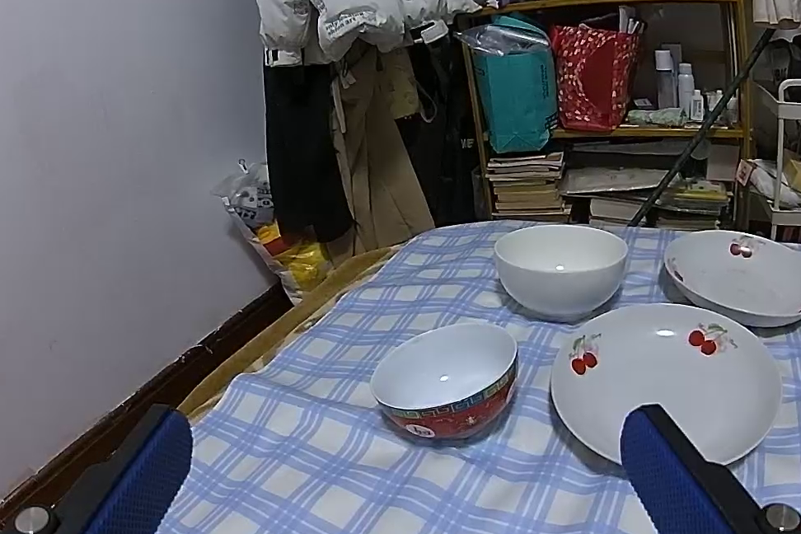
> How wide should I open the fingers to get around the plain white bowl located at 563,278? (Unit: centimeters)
About 12.2 cm across.
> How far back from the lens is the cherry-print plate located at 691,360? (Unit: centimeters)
Approximately 37.9 cm.
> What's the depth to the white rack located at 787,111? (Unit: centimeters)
Estimated at 76.2 cm.
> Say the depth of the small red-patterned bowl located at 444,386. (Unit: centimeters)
I'd estimate 41.7 cm.
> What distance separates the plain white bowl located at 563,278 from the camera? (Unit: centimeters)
It's roughly 43.7 cm from the lens.
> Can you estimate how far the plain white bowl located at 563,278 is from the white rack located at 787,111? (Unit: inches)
Roughly 29.8 in.
